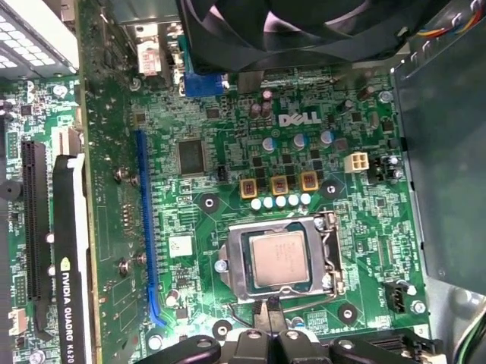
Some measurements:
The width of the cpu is 3 centimeters.
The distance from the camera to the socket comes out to 18 centimeters.
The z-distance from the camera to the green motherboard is 18 centimeters.
